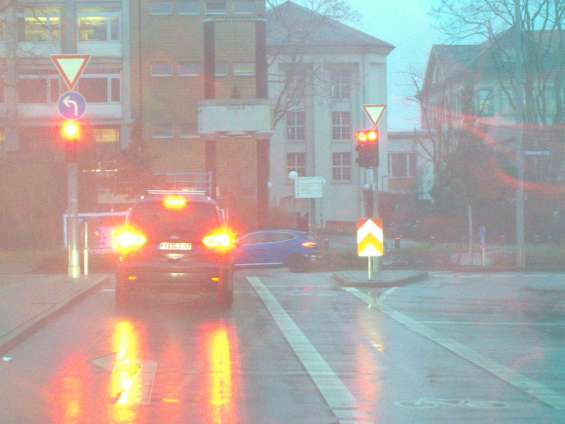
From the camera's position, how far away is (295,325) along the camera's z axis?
3480 cm

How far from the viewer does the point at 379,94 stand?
37.9m

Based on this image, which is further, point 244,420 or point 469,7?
point 469,7

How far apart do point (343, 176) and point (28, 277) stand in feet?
22.2

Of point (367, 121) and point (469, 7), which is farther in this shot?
point (469, 7)

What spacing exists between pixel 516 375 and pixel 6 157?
11.2 m

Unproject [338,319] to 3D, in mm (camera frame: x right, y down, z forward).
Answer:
(1135, 2171, 34778)

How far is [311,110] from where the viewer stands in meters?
34.9

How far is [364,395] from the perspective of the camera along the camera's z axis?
114 feet

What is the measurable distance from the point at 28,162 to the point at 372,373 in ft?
27.0

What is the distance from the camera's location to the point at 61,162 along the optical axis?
34804 millimetres

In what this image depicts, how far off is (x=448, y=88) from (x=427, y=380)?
5874mm

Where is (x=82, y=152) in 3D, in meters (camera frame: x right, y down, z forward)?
(-4.10, -1.22, 34.85)

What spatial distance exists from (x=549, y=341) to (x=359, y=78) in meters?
6.49

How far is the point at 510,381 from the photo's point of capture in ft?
113

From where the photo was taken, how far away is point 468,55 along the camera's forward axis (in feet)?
123

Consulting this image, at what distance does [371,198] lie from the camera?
3478 cm

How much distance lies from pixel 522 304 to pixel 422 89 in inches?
233

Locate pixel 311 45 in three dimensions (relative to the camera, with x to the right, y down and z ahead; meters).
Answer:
(0.59, -3.38, 34.86)

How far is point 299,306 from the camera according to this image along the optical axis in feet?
114
